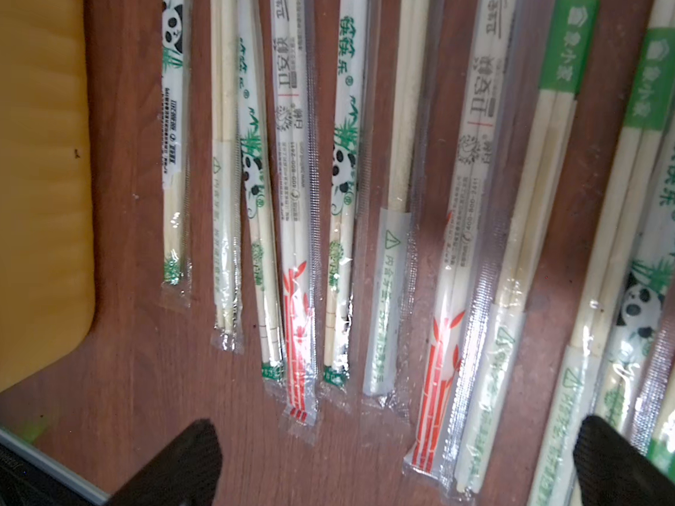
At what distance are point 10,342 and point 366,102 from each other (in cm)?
19.1

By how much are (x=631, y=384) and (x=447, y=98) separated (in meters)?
0.111

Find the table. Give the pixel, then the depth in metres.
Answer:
(247,479), 0.225 metres

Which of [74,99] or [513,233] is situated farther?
[74,99]

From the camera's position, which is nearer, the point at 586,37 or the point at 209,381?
the point at 586,37

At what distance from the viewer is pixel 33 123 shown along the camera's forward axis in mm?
194

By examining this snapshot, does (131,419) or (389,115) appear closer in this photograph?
(389,115)

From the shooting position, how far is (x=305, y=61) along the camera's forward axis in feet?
0.496

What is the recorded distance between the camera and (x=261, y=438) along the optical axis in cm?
21.3

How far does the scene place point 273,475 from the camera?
21.5cm

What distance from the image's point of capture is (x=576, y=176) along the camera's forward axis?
11.8 centimetres

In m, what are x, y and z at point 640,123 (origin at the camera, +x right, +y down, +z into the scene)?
(0.092, -0.037, 0.102)

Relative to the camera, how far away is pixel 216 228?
0.619ft

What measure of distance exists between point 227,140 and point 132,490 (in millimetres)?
128

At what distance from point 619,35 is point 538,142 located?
0.038 metres

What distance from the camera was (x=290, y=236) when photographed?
0.564 ft

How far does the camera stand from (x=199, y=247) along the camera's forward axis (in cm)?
20.2

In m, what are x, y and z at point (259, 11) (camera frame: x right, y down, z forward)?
(-0.030, -0.091, 0.158)
